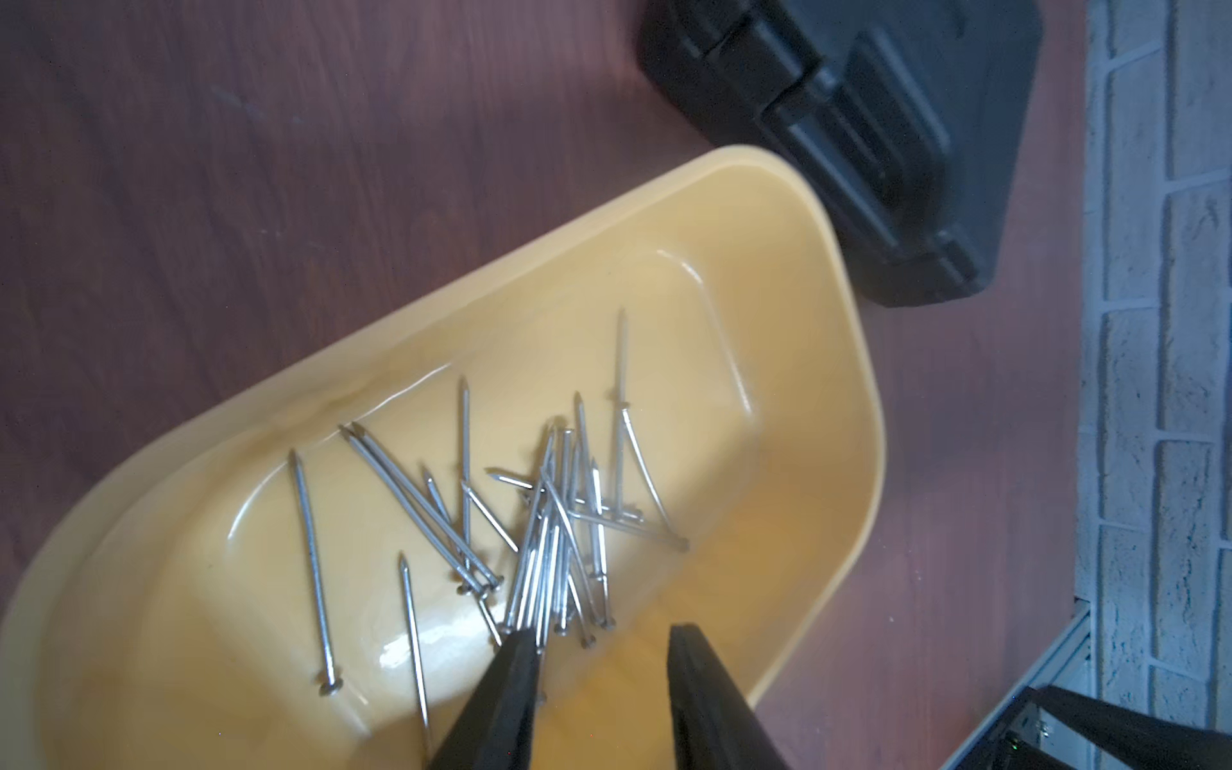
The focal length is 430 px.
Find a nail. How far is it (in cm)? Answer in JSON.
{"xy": [331, 680], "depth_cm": 14.2}
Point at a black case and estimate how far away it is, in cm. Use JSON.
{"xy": [883, 92], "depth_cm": 19.2}
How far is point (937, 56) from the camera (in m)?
0.198
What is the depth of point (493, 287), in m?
0.099
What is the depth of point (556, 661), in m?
0.184
